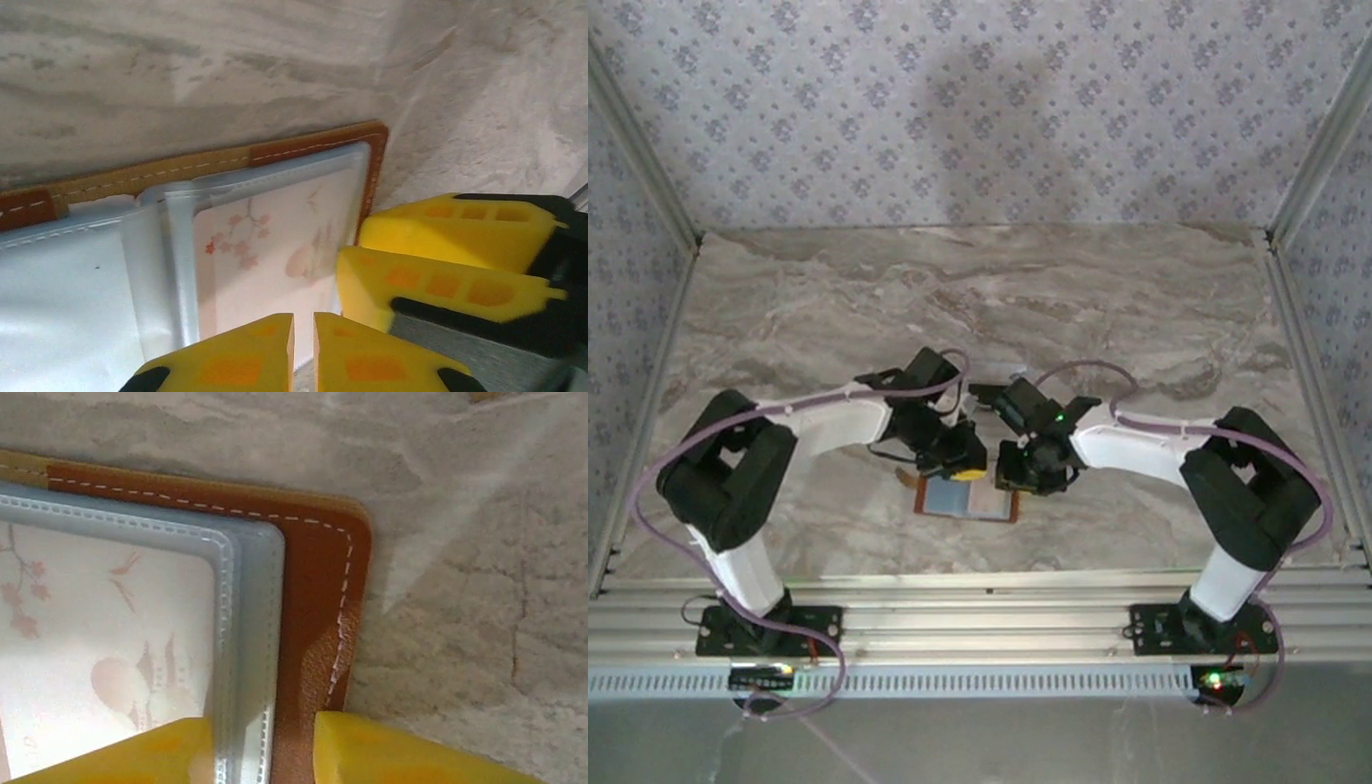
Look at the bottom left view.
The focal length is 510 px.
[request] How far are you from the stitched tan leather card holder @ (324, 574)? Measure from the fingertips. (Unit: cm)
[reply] 3.4 cm
